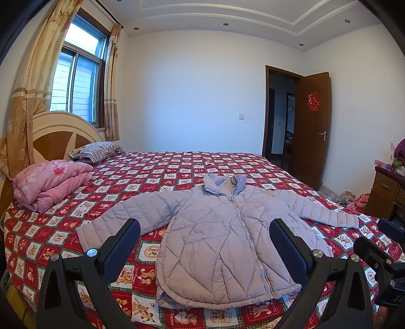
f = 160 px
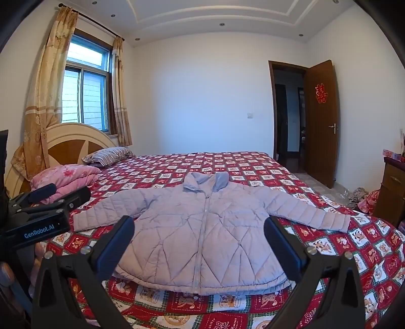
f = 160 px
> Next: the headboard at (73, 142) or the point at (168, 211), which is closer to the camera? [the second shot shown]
point at (168, 211)
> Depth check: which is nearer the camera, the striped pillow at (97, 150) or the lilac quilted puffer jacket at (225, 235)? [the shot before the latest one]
lilac quilted puffer jacket
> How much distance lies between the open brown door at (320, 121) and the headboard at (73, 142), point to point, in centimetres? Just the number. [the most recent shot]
345.4
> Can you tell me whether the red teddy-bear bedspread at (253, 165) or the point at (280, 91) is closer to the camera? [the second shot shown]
red teddy-bear bedspread at (253, 165)
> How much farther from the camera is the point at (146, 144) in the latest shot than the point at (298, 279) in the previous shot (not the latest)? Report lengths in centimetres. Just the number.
255.3
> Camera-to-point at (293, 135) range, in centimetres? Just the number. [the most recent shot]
371.4
